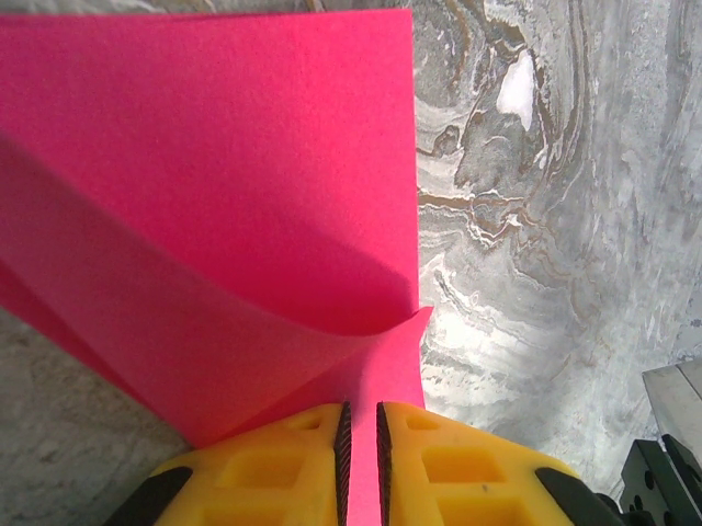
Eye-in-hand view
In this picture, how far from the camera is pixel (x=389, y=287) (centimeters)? About 9.4 cm
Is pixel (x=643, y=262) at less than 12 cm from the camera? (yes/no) No
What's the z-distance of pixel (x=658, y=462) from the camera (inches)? About 6.5 in
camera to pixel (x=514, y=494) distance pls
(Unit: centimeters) About 5.7 cm
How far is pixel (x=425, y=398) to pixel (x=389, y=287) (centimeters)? About 4.4 cm
